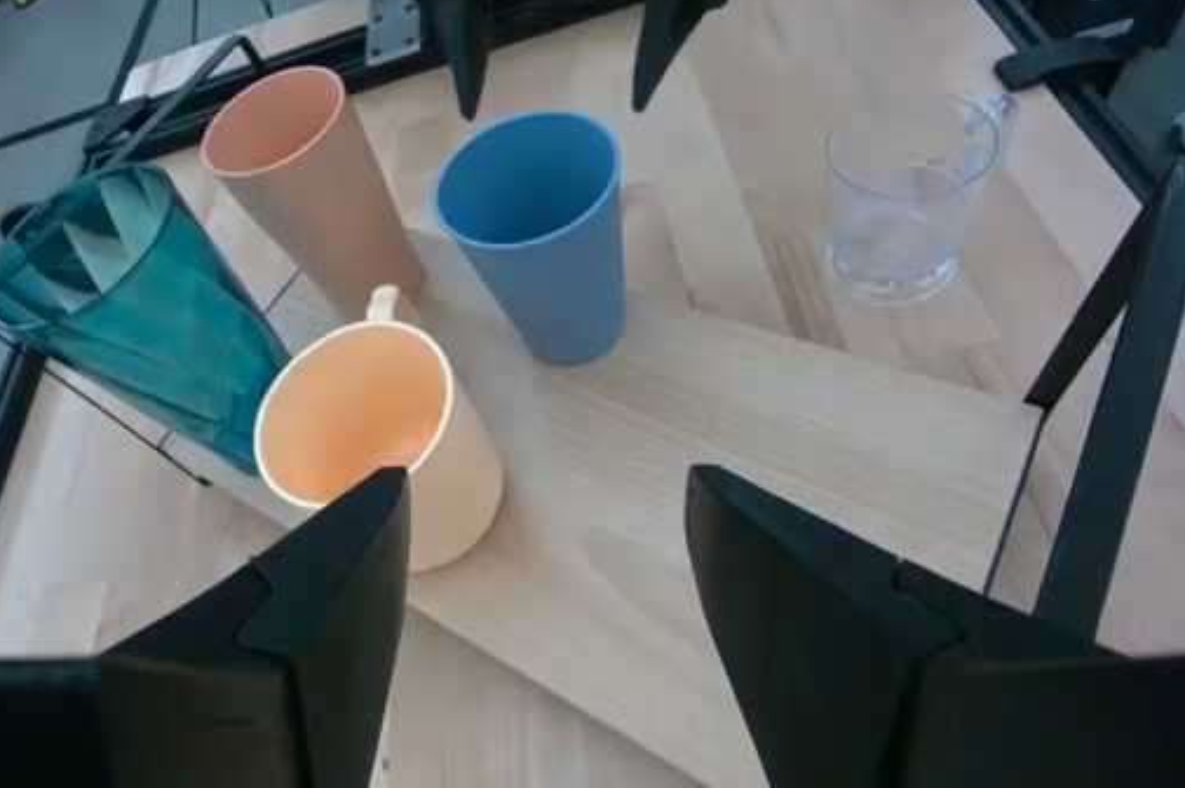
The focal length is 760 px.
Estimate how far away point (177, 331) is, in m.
0.31
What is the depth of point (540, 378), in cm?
38.7
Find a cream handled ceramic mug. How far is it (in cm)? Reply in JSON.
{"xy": [369, 409], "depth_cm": 34.4}
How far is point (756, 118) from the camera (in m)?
0.51
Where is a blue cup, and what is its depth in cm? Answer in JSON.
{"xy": [531, 179], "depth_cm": 35.3}
